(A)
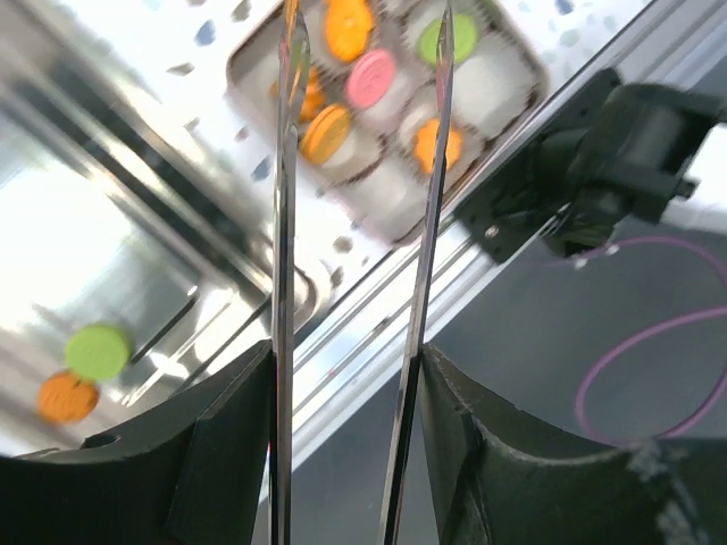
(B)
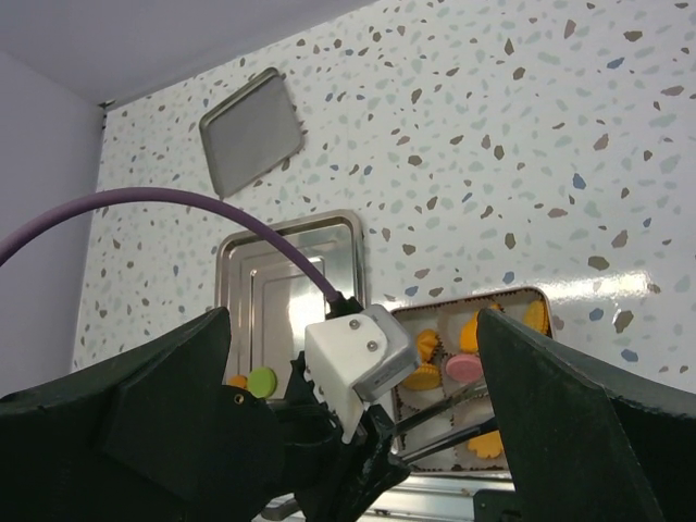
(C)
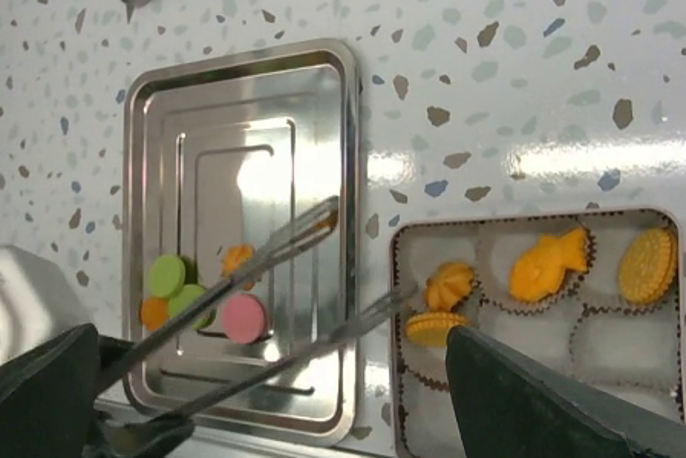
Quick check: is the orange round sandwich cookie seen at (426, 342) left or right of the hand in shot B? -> Right.
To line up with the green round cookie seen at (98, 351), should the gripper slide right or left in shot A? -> Left.
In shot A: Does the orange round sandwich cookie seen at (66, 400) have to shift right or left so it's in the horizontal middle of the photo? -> Right.
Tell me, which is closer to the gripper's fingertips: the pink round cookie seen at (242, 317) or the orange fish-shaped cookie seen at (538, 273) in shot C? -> The orange fish-shaped cookie.
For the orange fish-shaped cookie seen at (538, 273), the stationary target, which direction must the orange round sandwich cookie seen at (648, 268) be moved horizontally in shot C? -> Left.
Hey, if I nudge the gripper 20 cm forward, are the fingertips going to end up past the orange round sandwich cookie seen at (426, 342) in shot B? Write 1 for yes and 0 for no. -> 1
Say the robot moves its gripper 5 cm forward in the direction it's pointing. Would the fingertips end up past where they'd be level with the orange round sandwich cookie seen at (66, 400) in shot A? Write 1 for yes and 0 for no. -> 0
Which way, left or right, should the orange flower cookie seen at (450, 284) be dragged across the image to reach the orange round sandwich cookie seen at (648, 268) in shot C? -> Right.
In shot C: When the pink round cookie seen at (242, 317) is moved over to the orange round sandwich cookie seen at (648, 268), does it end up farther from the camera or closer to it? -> Closer.
